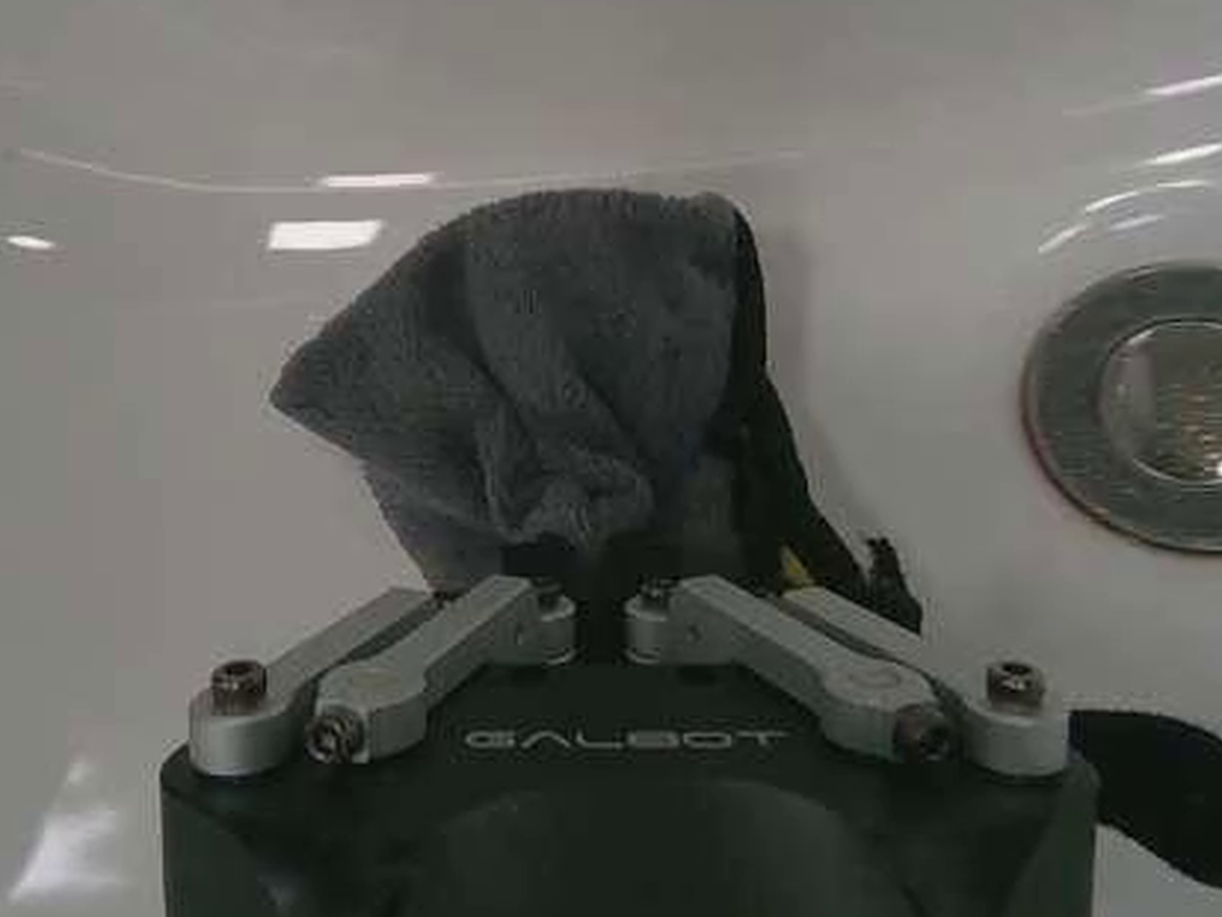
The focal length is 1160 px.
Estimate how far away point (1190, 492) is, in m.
0.215
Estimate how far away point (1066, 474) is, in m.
0.225
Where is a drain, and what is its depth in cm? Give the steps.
Position in the image: (1208, 415)
Opposite edges: (1205, 267), (1205, 551)
Apparent size = 551 - 267 = 284 px
True size ~ 5.5 cm
Distance from the camera = focal length * true size / apparent size = 1160 * 5.5 / 284 = 22.5 cm
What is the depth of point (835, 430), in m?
0.243
